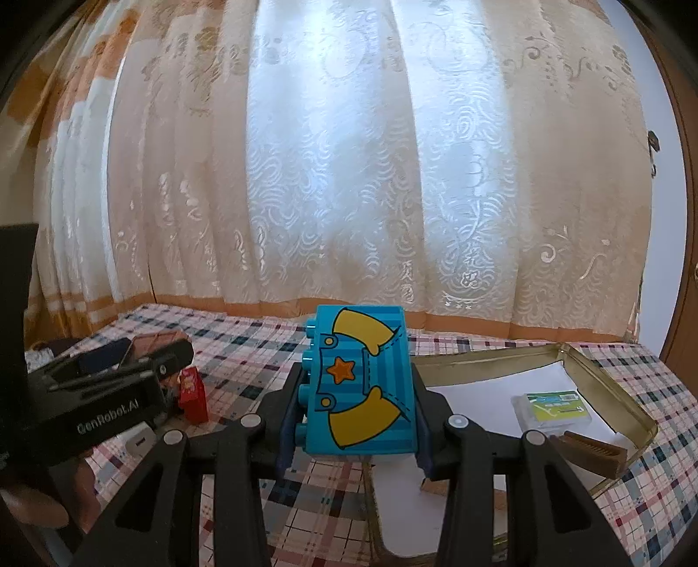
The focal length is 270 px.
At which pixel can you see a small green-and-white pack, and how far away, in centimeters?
[554,408], 19.5 centimeters

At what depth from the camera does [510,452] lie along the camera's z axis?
0.062 meters

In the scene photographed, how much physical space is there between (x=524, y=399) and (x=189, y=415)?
1.119ft

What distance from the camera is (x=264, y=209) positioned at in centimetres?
38.2

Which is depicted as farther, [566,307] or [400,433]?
[566,307]

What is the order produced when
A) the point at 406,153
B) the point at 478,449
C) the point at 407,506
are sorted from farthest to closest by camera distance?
the point at 406,153, the point at 407,506, the point at 478,449

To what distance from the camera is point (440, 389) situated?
0.911 feet

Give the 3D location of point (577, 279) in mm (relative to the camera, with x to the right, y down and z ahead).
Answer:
(374, -35, 327)

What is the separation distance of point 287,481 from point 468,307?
0.349 meters

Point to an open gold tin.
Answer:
[608, 401]

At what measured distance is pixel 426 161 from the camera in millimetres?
331

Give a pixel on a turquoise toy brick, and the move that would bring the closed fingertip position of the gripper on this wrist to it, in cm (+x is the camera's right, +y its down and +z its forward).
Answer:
(359, 382), offset (0.2, -0.7, -3.5)

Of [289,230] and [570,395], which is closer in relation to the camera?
[570,395]

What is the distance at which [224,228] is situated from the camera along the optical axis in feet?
1.342

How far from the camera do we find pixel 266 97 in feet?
1.026

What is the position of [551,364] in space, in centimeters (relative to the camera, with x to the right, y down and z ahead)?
(27.2, 8.7, 28.5)

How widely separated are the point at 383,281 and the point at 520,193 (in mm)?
253

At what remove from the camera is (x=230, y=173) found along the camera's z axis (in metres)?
0.367

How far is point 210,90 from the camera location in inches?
12.00

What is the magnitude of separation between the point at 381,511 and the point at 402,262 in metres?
0.318
